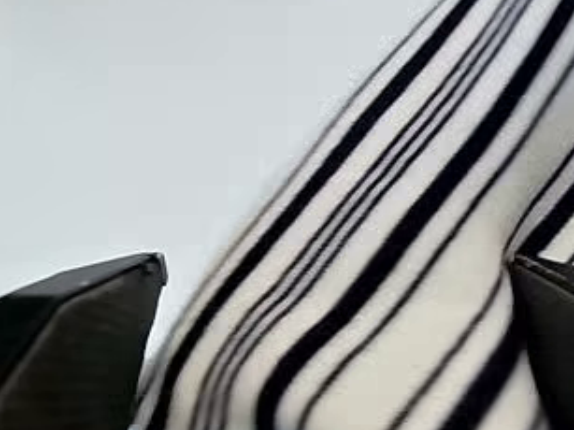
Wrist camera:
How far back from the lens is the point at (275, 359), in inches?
4.0 inches
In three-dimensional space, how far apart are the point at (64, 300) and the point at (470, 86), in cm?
9.3 centimetres
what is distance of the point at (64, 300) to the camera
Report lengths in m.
0.074 metres
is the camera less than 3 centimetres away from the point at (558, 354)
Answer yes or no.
no
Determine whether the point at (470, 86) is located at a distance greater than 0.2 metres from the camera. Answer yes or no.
no
